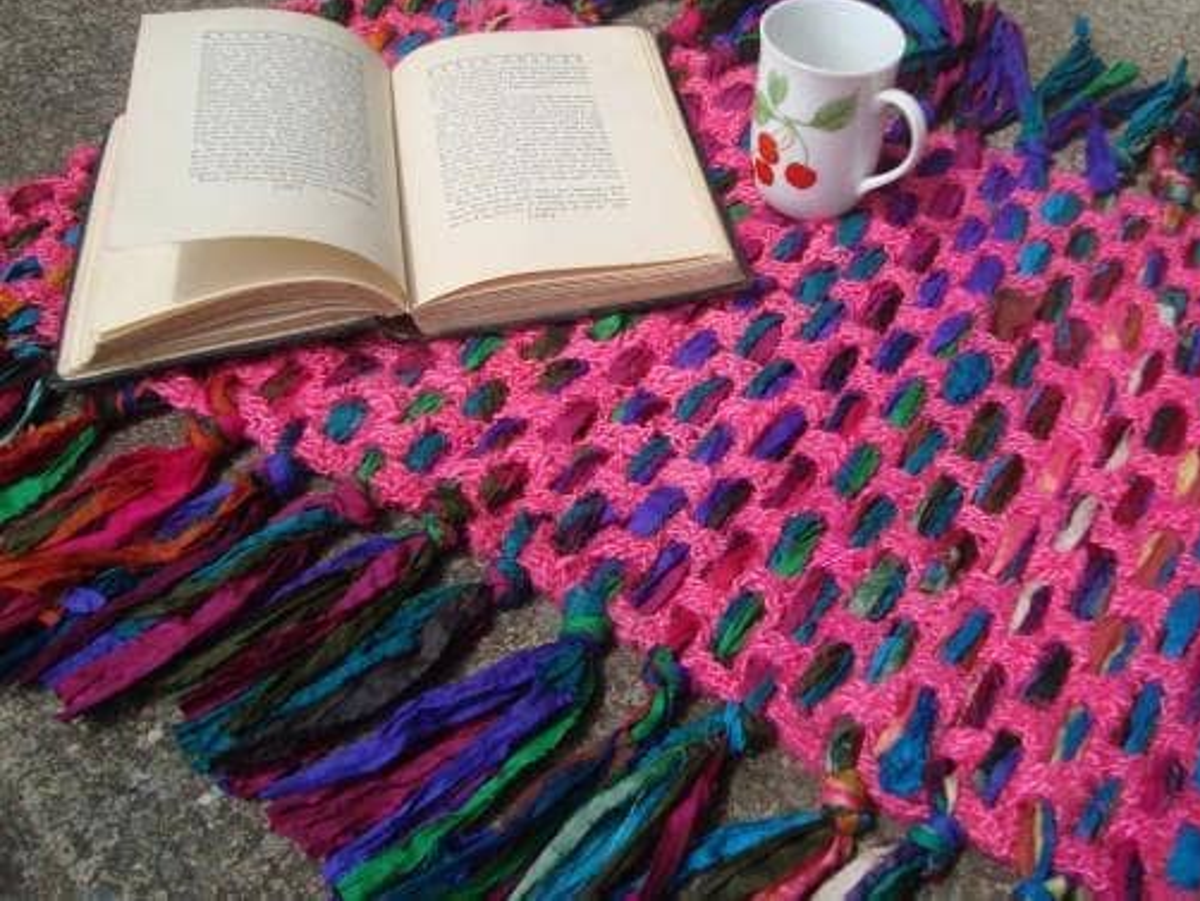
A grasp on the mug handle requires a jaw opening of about 1.2 inches.
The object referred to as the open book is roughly 10.5 inches long.
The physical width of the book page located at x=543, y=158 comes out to 5.5 inches.
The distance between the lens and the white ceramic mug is 28.0 inches.
